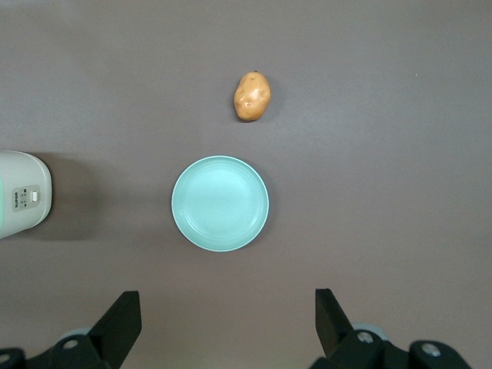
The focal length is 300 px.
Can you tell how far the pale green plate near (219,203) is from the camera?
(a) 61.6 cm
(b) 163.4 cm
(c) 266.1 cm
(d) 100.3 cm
a
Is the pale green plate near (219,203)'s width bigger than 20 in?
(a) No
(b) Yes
a
